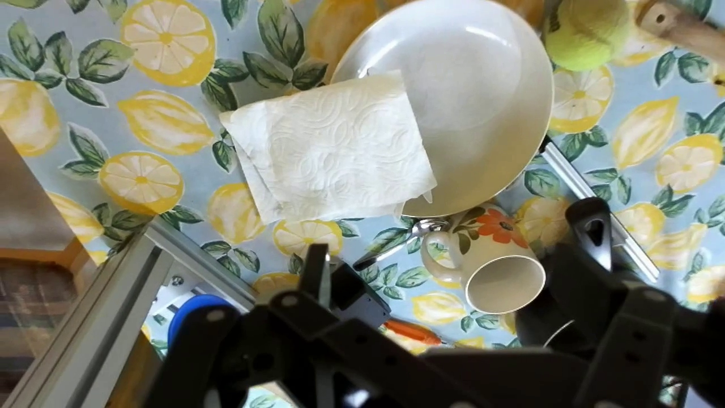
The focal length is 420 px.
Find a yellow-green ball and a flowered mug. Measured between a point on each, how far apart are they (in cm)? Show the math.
Yellow-green ball: pixel (587, 23), depth ≈ 35.3 cm
Flowered mug: pixel (487, 259), depth ≈ 40.7 cm
Difference in the image plane ≈ 21.9 cm
Depth difference = 40.7 - 35.3 = 5.4 cm
Distance = √(difference in the image plane² + depth difference²) = √(21.9² + 5.4²) = 22.6 cm
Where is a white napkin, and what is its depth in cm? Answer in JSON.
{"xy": [353, 119], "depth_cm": 37.2}
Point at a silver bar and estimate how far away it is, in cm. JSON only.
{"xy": [623, 239], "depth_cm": 51.5}
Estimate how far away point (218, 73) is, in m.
0.381
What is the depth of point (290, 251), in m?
0.504
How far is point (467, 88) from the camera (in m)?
0.408
